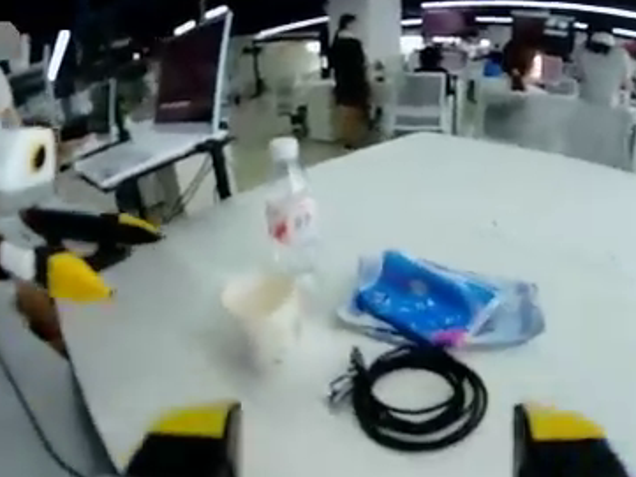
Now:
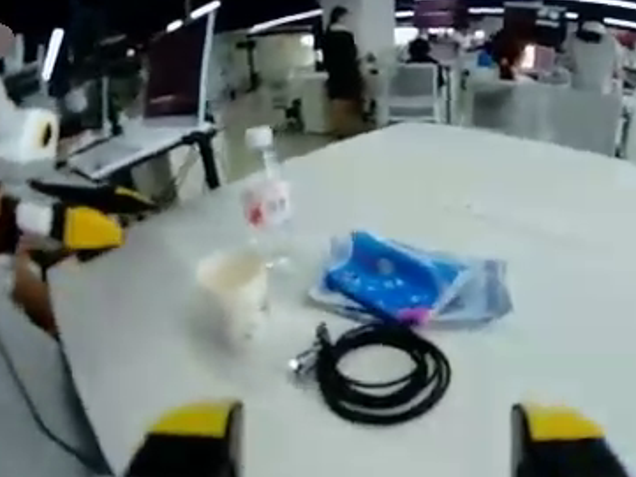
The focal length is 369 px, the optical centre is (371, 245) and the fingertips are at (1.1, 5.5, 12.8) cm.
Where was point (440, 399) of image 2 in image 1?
[477, 425]
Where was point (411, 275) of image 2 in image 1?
[443, 296]
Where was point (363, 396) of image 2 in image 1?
[400, 423]
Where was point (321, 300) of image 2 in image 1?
[351, 321]
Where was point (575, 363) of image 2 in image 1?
[604, 384]
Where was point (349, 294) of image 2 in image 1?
[380, 316]
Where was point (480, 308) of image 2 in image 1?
[513, 331]
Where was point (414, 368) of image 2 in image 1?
[452, 394]
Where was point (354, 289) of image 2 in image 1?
[386, 310]
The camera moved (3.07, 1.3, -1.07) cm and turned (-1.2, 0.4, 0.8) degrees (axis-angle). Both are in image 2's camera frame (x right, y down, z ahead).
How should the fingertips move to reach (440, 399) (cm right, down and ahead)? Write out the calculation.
Match in image 1: (477, 425)
Lens distortion: too large to triangulate
Estimated depth ≈ 27.6 cm
Right of the camera ≈ 5.6 cm
Down from the camera ≈ 12.4 cm
From the fingertips = (right, down, depth) - fingertips = (5.6, 12.4, 27.6) - (1.1, 5.5, 12.8) = (4.5, 6.9, 14.8) cm
Between the fingers? no
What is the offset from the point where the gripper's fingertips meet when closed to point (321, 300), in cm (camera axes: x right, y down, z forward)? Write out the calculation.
Match in image 1: (351, 321)
Lens distortion: small
Without the rotation = (351, 321) rotated by (1.2, -0.4, -0.8) degrees = (350, 313)
Disparity in x = 350 - 321 = 29 px
Pixels from centre = 350 - 371 = -21 px
Depth = (focal length · move right - pixels from centre · move ahead) / disparity = (369 · 3.07 - (-21) · (-1.07)) / 29 = (1132.83 - 22.47) / 29 = 1110.36 / 29 = 38.3 cm
Right of the camera = (x - centre x) · depth / focal length = (321 - 371) · 38.3 / 369 = -5.2 cm
Down from the camera = (y - centre y) · depth / focal length = (300 - 245) · 38.3 / 369 = 5.7 cm
From the fingertips = (right, down, depth) - fingertips = (-5.2, 5.7, 38.3) - (1.1, 5.5, 12.8) = (-6.3, 0.2, 25.5) cm
Between the fingers? no
